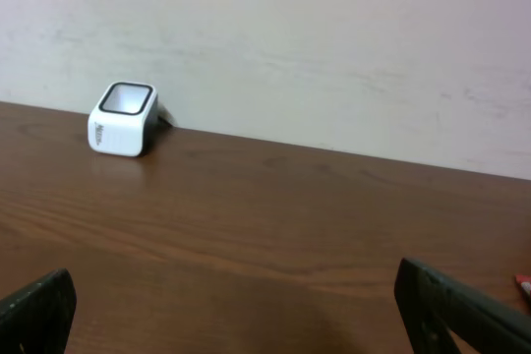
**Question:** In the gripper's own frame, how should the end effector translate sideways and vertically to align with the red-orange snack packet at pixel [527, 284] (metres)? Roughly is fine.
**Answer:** right: 0.32 metres, down: 0.17 metres

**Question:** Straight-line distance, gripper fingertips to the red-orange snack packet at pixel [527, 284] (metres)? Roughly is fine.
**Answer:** 0.41 metres

